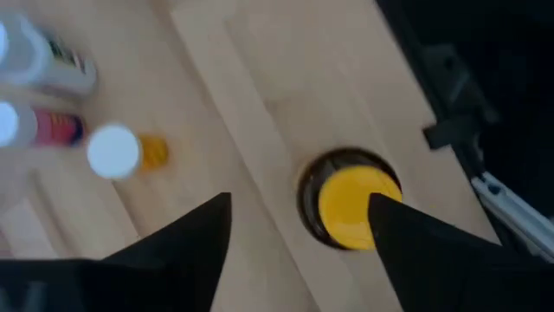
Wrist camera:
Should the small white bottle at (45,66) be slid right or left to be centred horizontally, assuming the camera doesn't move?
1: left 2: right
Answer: 2
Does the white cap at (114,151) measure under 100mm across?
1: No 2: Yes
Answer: 2
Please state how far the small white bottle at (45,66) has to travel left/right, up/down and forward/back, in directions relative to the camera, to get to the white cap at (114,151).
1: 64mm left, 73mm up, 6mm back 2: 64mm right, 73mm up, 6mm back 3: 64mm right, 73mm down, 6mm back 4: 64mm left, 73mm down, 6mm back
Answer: 3
